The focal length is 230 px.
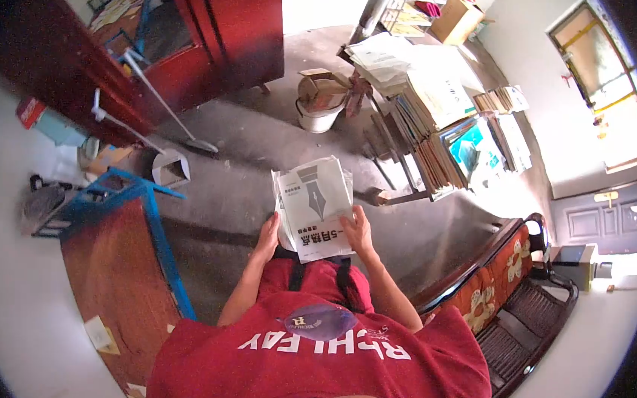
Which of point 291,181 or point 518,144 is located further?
point 518,144

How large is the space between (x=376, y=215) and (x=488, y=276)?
854mm

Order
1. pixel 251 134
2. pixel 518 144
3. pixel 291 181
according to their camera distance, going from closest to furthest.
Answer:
pixel 291 181 < pixel 518 144 < pixel 251 134

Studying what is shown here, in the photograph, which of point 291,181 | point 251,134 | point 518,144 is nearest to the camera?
point 291,181

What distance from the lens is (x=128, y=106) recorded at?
0.838m

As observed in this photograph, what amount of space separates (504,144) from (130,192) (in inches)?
64.45

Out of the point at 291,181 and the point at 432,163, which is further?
the point at 432,163

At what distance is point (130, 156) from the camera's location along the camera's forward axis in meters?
1.189

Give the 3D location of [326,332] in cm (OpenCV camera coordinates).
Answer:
(1.4, 18.8, 28.8)

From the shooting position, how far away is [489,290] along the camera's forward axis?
3.361 feet

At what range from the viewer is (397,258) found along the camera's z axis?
1.413m

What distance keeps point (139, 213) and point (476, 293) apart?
1.803m

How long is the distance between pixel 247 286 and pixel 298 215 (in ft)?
0.809

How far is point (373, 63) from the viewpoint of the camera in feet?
2.778

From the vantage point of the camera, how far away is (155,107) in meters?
0.995

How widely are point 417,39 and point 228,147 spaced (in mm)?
1864

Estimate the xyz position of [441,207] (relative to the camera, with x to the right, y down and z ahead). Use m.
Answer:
(0.883, 0.057, 1.486)

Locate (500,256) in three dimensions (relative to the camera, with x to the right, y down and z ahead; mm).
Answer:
(1199, 368, 1136)

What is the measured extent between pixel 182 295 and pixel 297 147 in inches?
44.76

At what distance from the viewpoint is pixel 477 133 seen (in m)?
0.705

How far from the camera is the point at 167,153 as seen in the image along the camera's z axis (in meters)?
1.195

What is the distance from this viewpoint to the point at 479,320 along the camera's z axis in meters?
1.001

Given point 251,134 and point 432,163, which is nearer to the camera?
point 432,163
